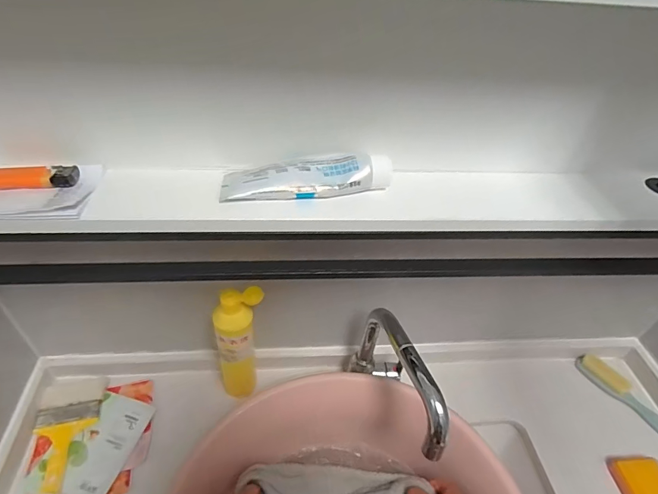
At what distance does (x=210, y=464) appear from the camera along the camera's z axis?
52.8 cm

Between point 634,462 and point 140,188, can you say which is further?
point 634,462

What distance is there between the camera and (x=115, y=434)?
57.5 cm

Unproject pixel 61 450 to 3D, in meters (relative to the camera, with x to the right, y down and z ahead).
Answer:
(-0.388, 0.294, 0.550)

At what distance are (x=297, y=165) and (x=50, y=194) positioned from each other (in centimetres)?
23.1

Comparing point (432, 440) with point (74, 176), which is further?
point (432, 440)

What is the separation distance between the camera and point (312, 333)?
2.220 ft

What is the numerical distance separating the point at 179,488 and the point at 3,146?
1.433 feet

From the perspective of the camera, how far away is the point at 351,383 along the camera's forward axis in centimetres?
59.4

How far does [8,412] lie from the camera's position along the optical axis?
0.554 m

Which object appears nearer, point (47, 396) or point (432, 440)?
point (432, 440)

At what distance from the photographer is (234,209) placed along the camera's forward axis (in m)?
0.375

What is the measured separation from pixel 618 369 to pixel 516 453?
241 mm

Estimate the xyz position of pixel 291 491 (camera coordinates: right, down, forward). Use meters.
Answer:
(-0.049, 0.312, 0.499)

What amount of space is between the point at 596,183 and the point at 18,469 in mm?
827

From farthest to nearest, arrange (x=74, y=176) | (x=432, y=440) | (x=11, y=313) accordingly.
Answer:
(x=11, y=313)
(x=432, y=440)
(x=74, y=176)

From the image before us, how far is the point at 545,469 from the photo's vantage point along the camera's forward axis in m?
0.616

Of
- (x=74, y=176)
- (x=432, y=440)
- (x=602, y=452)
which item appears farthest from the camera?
(x=602, y=452)

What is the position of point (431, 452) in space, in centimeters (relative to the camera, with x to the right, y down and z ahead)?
(11.0, 22.3, 43.4)

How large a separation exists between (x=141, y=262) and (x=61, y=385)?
14.05 inches

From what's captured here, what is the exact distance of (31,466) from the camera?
0.541 m

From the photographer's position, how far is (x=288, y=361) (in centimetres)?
66.8
